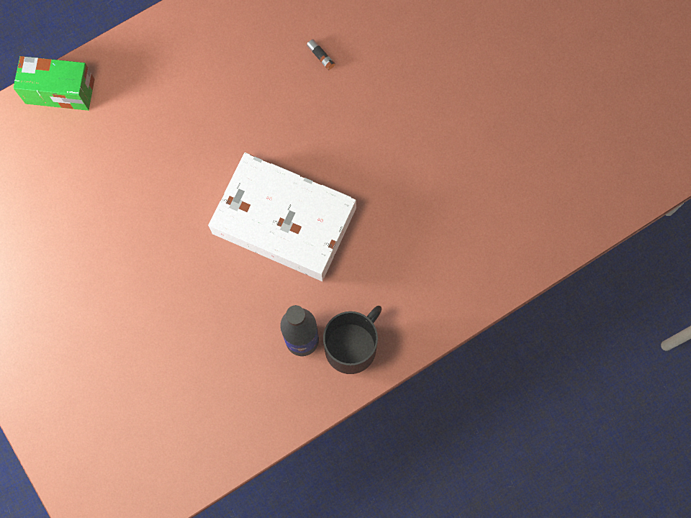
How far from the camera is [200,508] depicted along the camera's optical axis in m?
1.729

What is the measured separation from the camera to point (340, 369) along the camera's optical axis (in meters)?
1.753

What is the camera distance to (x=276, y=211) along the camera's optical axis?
5.904ft

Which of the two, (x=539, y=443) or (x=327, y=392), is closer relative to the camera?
(x=327, y=392)

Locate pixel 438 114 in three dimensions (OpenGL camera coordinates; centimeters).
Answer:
(17.6, 27.4, -190.7)

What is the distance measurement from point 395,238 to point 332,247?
13.3cm

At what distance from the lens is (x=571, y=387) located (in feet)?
8.819

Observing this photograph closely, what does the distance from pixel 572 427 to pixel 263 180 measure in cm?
127.3

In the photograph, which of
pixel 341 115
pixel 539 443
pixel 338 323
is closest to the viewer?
pixel 338 323

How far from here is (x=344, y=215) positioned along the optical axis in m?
1.797

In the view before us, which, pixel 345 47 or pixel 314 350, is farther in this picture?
pixel 345 47

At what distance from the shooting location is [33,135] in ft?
6.231

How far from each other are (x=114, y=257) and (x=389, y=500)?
1134 millimetres

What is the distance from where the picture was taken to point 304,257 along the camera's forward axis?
1.778 meters

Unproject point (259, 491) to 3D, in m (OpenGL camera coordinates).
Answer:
(-0.224, -0.604, -2.625)

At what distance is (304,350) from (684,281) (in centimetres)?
143.6

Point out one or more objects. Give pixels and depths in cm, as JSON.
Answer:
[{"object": "battery", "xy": [320, 54], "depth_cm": 191.9}, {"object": "bottle", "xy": [299, 331], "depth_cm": 162.7}]

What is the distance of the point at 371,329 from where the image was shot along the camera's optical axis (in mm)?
1734
